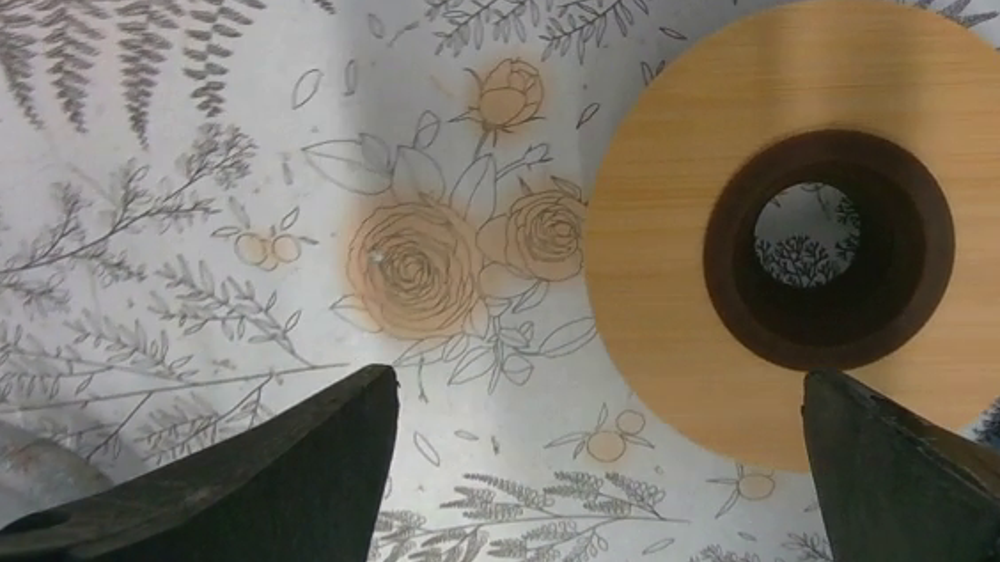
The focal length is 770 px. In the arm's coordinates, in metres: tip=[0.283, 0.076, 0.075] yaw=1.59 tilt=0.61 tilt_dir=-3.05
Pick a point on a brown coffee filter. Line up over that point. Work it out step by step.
Brown coffee filter: at (848, 94)
Spot straight below the gripper: (611, 315)
Error right in the image ≈ 0.056 m
Error up in the image ≈ 0.054 m
Image right, in the arm's axes = (cos(yaw), sin(yaw)) = (cos(1.59), sin(1.59)) = (-0.019, 1.000)
Image up, in the arm's axes = (-sin(yaw), cos(yaw)) = (-1.000, -0.019)
Move = error right * image right + error up * image up = 0.056 * (-0.019, 1.000) + 0.054 * (-1.000, -0.019) = (-0.055, 0.055) m
Goal = tip + move = (0.283, 0.076) + (-0.055, 0.055) = (0.228, 0.131) m
Distance to move = sqrt((-0.055)^2 + 0.055^2) = 0.078 m
Lined up to begin with (within 0.02 m)? 0.078 >= 0.02, so no
